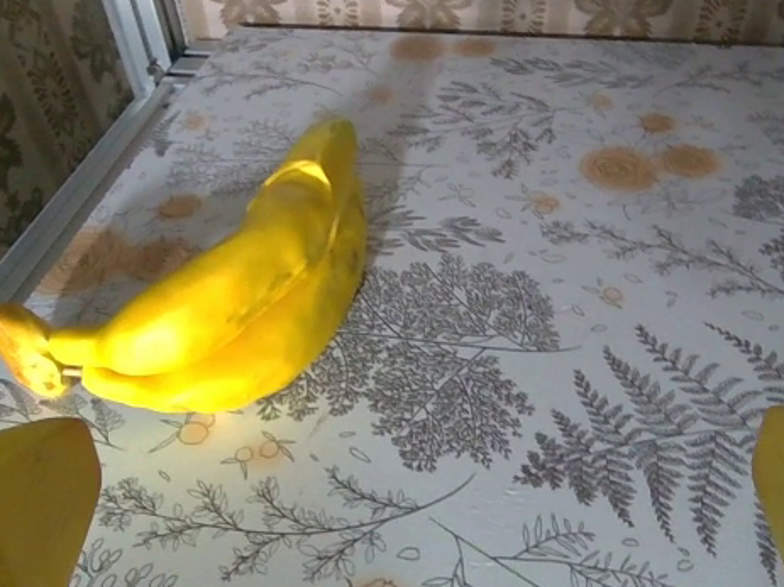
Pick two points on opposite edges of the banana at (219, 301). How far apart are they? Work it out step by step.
Physical span ≈ 14.5 cm
Endpoints: (51, 396), (366, 218)
Span in the image = √((366 − 51)² + (396 − 218)²) = 362 px
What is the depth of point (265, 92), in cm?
43.5
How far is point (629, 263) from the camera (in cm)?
30.8
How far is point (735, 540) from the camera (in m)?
0.212
